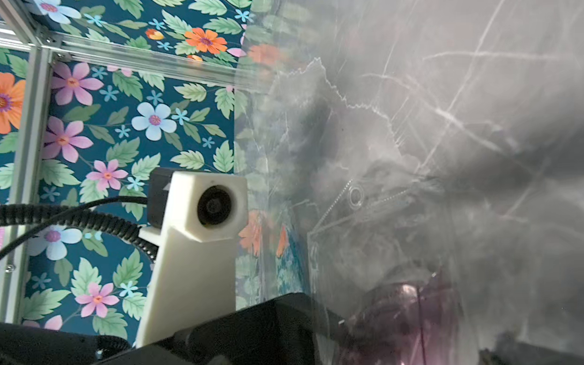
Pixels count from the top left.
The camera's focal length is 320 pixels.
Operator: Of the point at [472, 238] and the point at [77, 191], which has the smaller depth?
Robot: point at [472, 238]
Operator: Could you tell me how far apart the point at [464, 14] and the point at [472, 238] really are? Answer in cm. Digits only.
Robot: 6.8
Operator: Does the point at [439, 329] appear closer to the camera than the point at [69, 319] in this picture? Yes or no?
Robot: yes
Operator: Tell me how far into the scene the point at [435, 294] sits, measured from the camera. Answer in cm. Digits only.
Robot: 10.3
